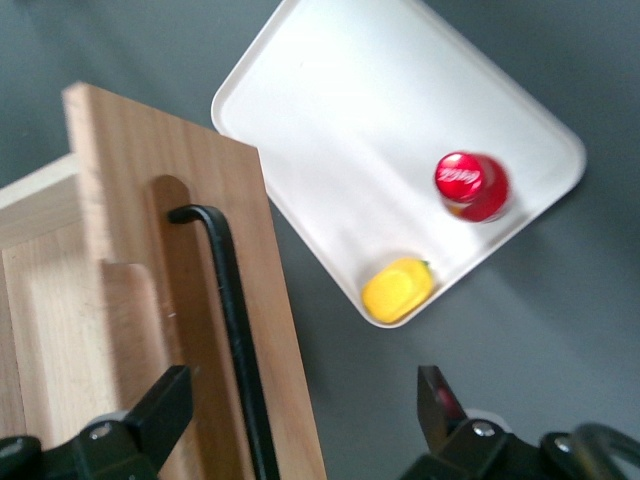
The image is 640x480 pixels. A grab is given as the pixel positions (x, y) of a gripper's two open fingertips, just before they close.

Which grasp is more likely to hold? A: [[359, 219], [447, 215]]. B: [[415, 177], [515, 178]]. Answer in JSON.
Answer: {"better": "B", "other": "finger_hits_object"}

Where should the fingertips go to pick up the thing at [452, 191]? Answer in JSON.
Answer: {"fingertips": [[438, 214], [512, 161]]}

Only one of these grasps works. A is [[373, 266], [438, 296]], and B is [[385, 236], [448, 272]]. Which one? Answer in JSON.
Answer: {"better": "A", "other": "slips"}

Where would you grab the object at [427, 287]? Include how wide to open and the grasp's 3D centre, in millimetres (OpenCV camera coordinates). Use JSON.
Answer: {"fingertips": [[380, 260], [420, 314]], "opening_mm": 71, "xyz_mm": [82, 50, 416]}

